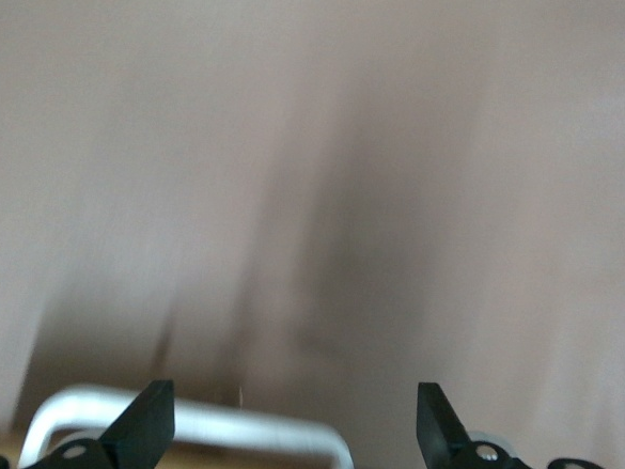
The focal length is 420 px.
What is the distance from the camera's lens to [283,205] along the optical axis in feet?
1.25

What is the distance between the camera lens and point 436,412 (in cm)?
12.4

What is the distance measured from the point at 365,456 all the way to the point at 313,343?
125 millimetres

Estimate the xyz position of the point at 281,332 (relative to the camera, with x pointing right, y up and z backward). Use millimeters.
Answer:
(-28, -90, -380)

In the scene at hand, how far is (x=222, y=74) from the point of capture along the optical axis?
0.37 meters

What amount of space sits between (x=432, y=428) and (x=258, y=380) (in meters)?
0.28

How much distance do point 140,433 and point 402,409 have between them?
13.12 inches

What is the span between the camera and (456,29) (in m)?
0.42

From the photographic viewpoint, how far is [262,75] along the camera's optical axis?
37.5 cm

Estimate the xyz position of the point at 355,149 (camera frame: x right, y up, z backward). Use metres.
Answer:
(0.041, 0.082, -0.395)

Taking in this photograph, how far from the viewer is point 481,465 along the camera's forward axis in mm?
98

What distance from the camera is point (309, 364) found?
0.39 metres

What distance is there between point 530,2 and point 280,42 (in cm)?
27.7

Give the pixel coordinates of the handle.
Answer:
(192, 424)

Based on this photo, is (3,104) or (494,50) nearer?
(3,104)

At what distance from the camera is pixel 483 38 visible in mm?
423

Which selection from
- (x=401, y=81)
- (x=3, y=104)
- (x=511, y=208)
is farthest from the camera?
(x=511, y=208)

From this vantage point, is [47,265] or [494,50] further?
[494,50]
